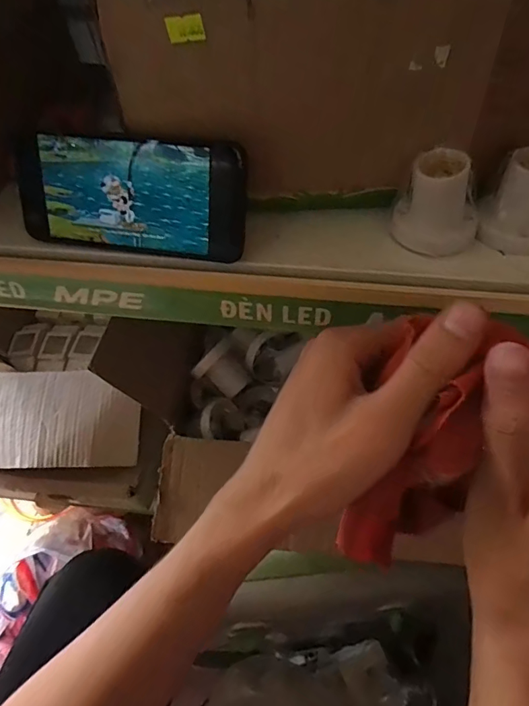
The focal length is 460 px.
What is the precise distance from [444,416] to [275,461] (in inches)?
3.03

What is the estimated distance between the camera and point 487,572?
0.204 meters

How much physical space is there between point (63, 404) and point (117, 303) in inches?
11.95

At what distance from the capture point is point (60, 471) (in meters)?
0.586

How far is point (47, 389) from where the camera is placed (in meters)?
0.609

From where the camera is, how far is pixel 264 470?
0.215 m

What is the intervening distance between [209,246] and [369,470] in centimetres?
19.3

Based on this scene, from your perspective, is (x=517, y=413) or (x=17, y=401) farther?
(x=17, y=401)

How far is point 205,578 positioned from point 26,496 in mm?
508

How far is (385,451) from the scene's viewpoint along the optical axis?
0.648 ft

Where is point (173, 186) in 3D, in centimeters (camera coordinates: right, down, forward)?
(-6.1, -11.1, 30.7)

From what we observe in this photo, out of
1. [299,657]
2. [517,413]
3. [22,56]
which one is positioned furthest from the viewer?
[299,657]

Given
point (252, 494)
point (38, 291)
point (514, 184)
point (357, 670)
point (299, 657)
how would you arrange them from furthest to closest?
point (299, 657) → point (357, 670) → point (38, 291) → point (514, 184) → point (252, 494)

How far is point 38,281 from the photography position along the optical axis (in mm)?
351

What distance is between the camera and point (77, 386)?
0.599 meters

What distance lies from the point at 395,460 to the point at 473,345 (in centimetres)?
5.8

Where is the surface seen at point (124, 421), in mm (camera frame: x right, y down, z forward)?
(-180, 88, 593)

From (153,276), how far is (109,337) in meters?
0.116

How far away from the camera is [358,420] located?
0.197 meters

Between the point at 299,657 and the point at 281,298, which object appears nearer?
the point at 281,298

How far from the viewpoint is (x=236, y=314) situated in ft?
1.121

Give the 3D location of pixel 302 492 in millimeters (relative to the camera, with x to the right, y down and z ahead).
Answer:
(17, 62, 203)
